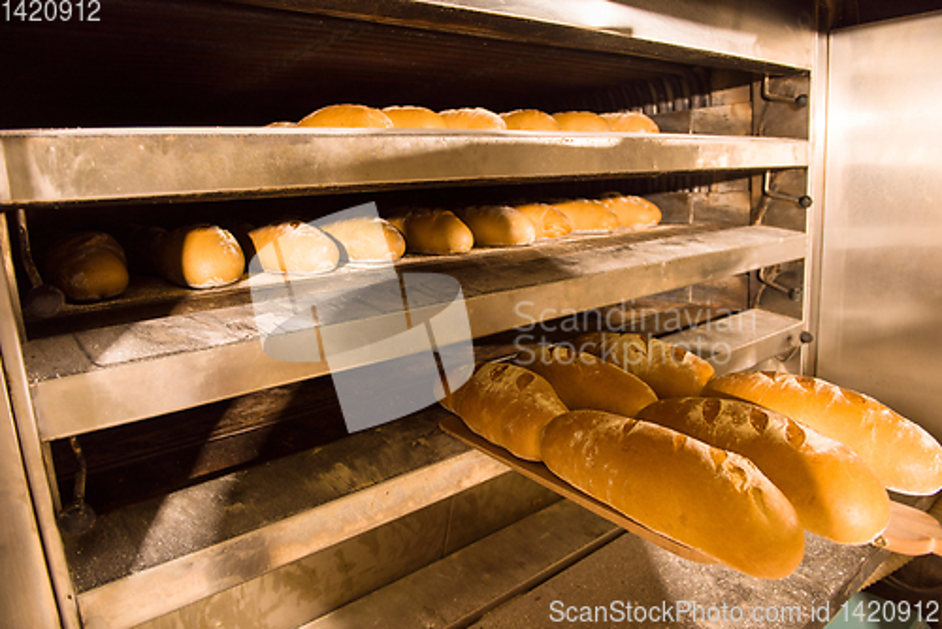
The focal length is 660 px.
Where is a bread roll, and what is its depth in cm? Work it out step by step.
Position in the image: (679, 488)
Opposite edges: (547, 426), (803, 548)
Size in the image = sqrt((803 - 547)**2 + (548 - 426)**2) = 284 px
Actual size ~ 27.0 cm
Distance = focal length * actual size / size in the image = 660 * 27.0 / 284 = 62.7 cm
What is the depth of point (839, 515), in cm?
64.0
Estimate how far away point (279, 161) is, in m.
0.649
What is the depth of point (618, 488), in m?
0.661
